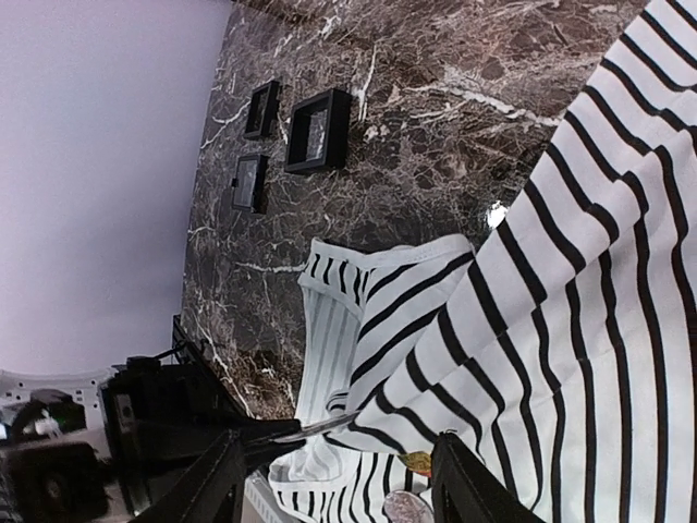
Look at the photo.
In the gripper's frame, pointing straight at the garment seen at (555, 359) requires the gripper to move down.
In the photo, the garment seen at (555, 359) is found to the right of the gripper.
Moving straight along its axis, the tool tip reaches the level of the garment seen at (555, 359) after 5.9 cm.
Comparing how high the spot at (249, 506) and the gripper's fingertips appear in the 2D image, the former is lower.
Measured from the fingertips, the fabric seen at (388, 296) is 12.1 cm away.
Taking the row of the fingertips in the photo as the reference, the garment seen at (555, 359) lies above it.
